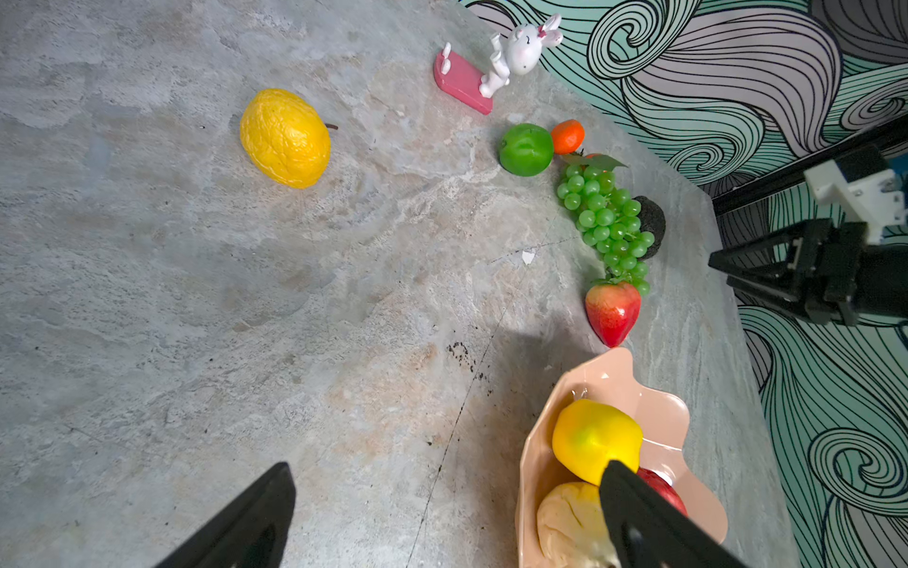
1. To bring the small orange near (569, 133) toward the yellow fruit near (285, 137), should the gripper drag it rightward in the image?
No.
2. To place a cup beside the yellow fruit near (285, 137) on the side away from the small orange near (569, 133), should it go right or left of the yellow fruit near (285, 137) in the image?
Left.
3. Would an on-camera flash light the yellow fruit near (285, 137) less strongly than the small orange near (569, 133)?
No.
4. If this were one lens of a stereo pair, which would show the larger disparity between left and right images: the yellow fruit near (285, 137) or the small orange near (569, 133)?
The yellow fruit.
